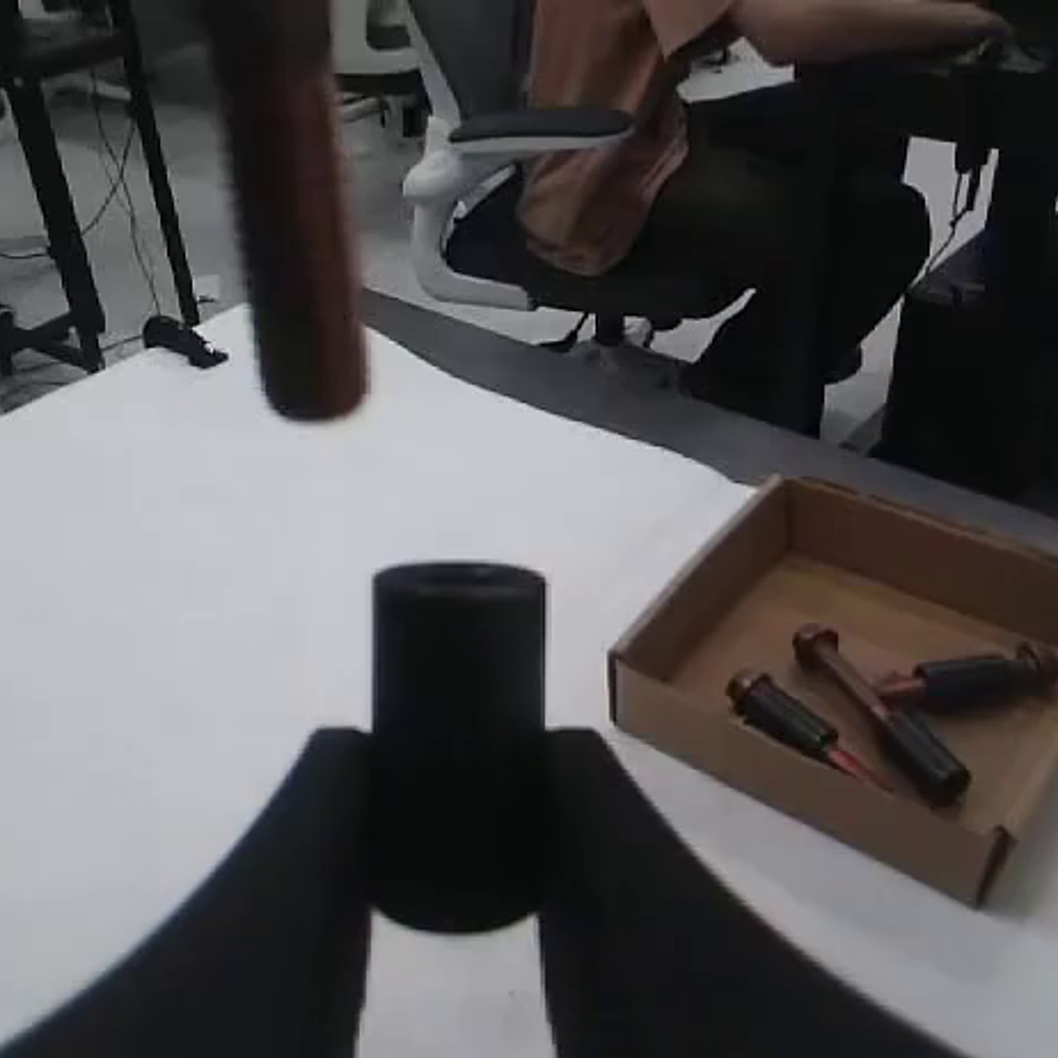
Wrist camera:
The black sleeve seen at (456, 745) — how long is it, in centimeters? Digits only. 3.7
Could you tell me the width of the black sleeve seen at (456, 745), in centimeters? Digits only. 1.8
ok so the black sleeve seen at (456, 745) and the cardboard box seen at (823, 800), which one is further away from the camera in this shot cardboard box
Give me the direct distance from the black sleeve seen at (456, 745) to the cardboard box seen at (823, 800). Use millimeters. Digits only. 336
